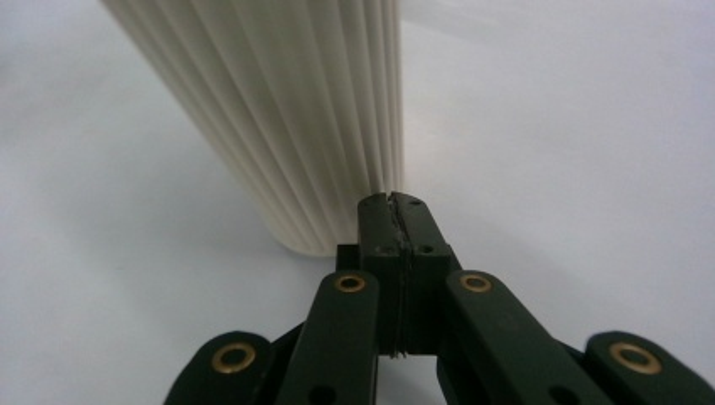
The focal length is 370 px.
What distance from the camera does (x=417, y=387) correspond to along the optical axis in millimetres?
107

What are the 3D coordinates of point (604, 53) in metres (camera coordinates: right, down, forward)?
(0.110, -0.066, 0.161)

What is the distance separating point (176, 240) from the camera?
14.2 centimetres

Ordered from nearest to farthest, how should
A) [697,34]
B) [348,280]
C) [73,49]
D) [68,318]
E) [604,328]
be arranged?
[348,280]
[604,328]
[68,318]
[697,34]
[73,49]

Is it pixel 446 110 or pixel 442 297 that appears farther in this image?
pixel 446 110

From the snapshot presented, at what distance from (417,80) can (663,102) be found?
0.323 ft

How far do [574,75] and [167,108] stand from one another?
0.188m

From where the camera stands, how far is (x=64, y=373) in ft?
0.402

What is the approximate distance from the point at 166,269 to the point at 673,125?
20.0 cm

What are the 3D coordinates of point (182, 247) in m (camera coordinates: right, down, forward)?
(-0.067, 0.017, 0.140)

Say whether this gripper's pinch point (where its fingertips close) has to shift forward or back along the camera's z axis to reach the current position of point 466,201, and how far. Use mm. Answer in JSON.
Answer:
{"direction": "forward", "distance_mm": 22}

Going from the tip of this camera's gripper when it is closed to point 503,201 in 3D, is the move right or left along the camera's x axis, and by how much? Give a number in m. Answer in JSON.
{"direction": "right", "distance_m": 0.044}

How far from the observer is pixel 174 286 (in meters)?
0.133

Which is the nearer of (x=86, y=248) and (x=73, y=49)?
(x=86, y=248)

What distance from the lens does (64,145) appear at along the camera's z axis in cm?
17.5

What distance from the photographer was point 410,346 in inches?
3.03

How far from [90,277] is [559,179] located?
0.591ft

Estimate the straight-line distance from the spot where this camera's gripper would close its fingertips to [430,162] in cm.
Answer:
4.4

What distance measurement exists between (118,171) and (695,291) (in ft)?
0.720

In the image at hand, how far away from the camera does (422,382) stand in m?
0.108

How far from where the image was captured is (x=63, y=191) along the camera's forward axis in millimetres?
161

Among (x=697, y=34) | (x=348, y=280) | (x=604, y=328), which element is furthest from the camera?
(x=697, y=34)

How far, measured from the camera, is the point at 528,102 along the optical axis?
15.3 cm

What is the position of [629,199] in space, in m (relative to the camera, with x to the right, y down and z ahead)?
(0.096, -0.001, 0.127)

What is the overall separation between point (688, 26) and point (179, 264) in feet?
0.782

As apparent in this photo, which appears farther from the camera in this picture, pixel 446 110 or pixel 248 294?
pixel 446 110

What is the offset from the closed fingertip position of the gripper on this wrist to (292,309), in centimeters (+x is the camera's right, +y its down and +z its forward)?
(-3.0, 3.0, 1.1)
